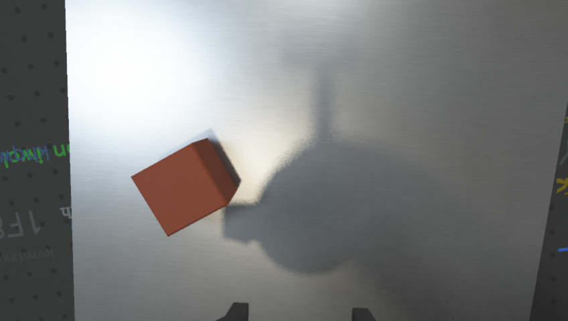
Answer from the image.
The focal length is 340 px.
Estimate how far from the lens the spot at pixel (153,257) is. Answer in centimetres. 26 cm
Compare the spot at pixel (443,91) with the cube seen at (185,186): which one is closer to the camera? the cube seen at (185,186)
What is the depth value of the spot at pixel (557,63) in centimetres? 24 cm
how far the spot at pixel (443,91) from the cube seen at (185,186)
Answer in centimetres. 19 cm
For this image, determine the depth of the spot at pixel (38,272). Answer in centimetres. 26 cm
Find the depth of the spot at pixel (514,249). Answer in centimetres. 26 cm
